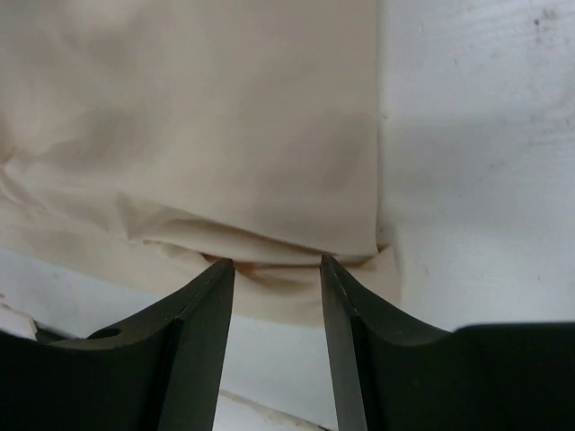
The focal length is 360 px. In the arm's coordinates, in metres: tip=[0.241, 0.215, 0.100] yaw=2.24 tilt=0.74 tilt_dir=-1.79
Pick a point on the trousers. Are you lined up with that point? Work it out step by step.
Trousers: pixel (225, 153)
Where the gripper would land if lowered straight down: (333, 223)
Error right in the image ≈ -0.070 m
Error up in the image ≈ 0.036 m
Image right, in the arm's axes = (cos(yaw), sin(yaw)) = (cos(2.24), sin(2.24)) = (-0.620, 0.784)
Image up, in the arm's axes = (-sin(yaw), cos(yaw)) = (-0.784, -0.620)
Move = error right × image right + error up × image up = -0.070 × (-0.620, 0.784) + 0.036 × (-0.784, -0.620) = (0.015, -0.077) m
New position = tip + move = (0.241, 0.215) + (0.015, -0.077) = (0.256, 0.138) m
Distance to move = √(0.015² + (-0.077)²) = 0.078 m
Lined up (within 0.02 m)? 0.078 ≥ 0.02, so no
